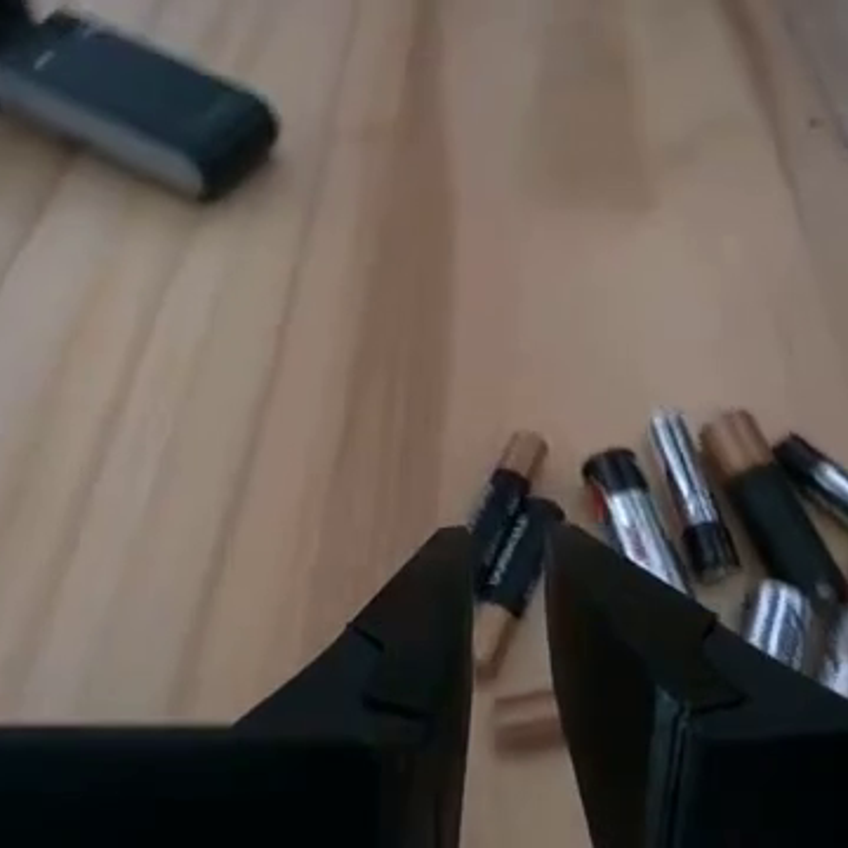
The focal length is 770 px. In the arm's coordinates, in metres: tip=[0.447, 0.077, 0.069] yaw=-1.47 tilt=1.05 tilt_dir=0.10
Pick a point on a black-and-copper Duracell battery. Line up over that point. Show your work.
Black-and-copper Duracell battery: at (762, 495)
Where the gripper would land: (478, 709)
Error right in the picture: about 0.068 m
Error up in the picture: about 0.046 m
Picture right, in the arm's axes = (cos(yaw), sin(yaw)) = (cos(-1.47), sin(-1.47)) = (0.101, -0.995)
Picture up, in the arm's axes = (-sin(yaw), cos(yaw)) = (0.995, 0.101)
Move = error right * picture right + error up * picture up = 0.068 * (0.101, -0.995) + 0.046 * (0.995, 0.101) = (0.053, -0.063) m
Goal = tip + move = (0.447, 0.077) + (0.053, -0.063) = (0.500, 0.014) m
Length of the move = sqrt(0.053^2 + (-0.063)^2) = 0.082 m
Lined up already (within 0.02 m)? 0.082 >= 0.02, so no
